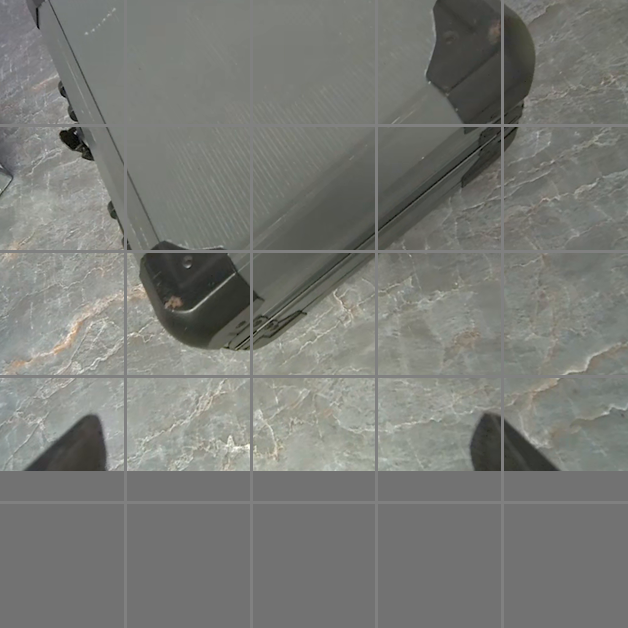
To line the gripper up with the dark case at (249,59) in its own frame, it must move 2.2 inches up.
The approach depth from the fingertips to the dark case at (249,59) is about 6.6 inches.
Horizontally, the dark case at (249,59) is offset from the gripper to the left.
